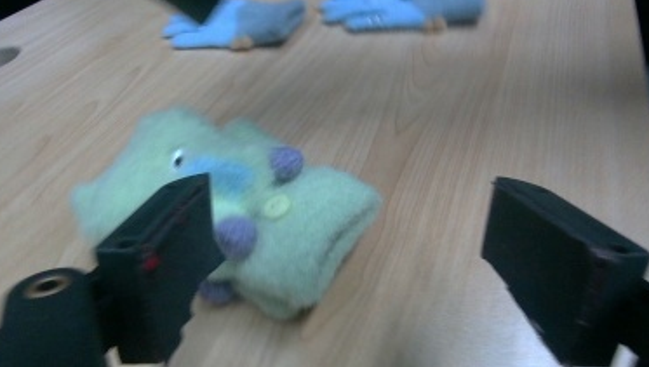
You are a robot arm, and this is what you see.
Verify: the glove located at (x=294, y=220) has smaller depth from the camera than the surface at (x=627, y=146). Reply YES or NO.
YES
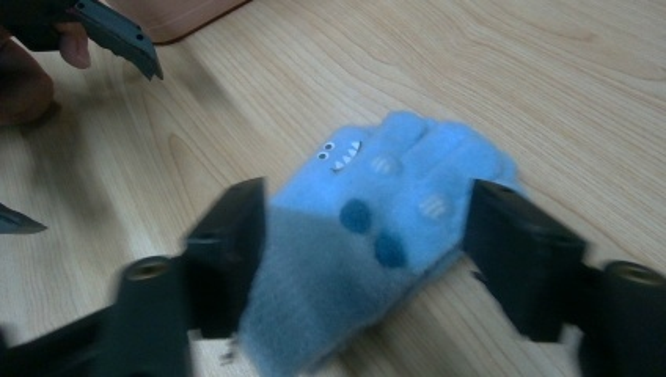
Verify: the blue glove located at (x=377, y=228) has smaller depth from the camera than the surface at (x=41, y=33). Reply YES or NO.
YES
